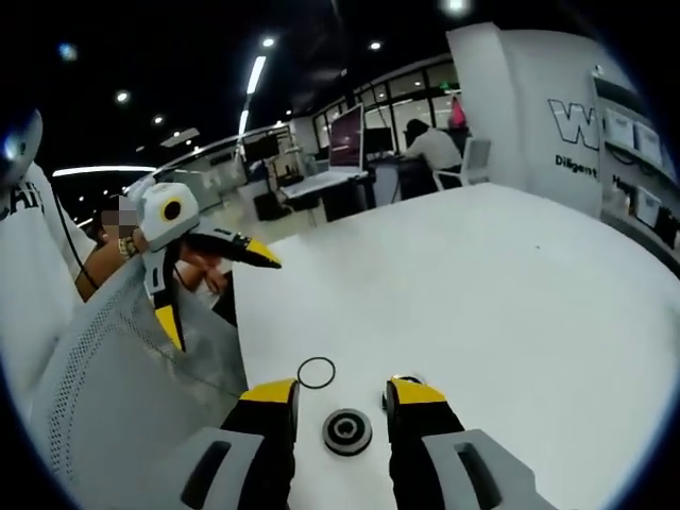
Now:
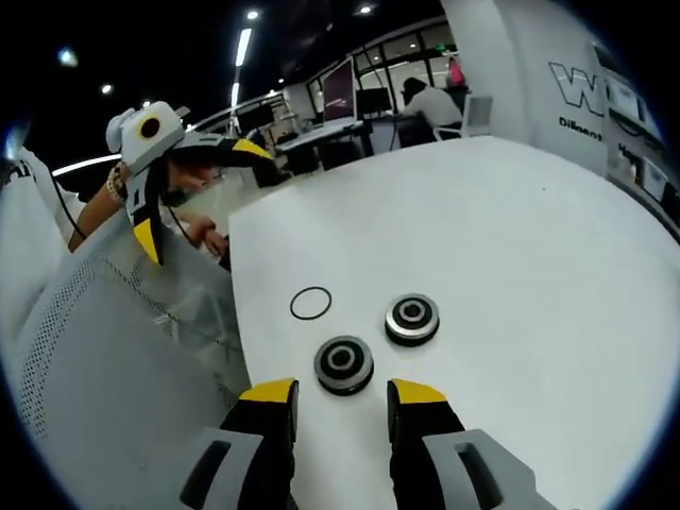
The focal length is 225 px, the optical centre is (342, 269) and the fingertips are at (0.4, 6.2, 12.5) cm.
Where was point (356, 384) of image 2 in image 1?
[358, 449]
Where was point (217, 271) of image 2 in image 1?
[223, 326]
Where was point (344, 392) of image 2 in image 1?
[347, 454]
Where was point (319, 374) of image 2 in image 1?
[326, 439]
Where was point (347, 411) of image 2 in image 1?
[350, 469]
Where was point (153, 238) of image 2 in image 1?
[175, 323]
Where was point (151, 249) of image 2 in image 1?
[173, 333]
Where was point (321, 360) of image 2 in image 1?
[328, 428]
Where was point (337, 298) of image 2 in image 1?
[339, 367]
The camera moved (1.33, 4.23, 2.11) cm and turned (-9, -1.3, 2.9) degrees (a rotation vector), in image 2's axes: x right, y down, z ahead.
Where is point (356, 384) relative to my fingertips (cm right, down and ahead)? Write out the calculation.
In image 1: (358, 449)
Lens distortion: too large to triangulate
Depth by eye ≈ 13.6 cm
Right of the camera ≈ 0.9 cm
Down from the camera ≈ 7.7 cm
Offset = (right, down, depth) − fingertips = (0.9, 7.7, 13.6) − (0.4, 6.2, 12.5) = (0.5, 1.5, 1.1) cm
Would the fingertips close on that exact spot? maybe
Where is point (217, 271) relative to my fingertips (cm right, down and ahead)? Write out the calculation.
In image 1: (223, 326)
Lens distortion: too large to triangulate
Depth by eye ≈ 30.1 cm
Right of the camera ≈ -18.9 cm
Down from the camera ≈ 0.3 cm
Offset = (right, down, depth) − fingertips = (-18.9, 0.3, 30.1) − (0.4, 6.2, 12.5) = (-19.3, -5.9, 17.6) cm
Would the fingertips close on that exact spot? no
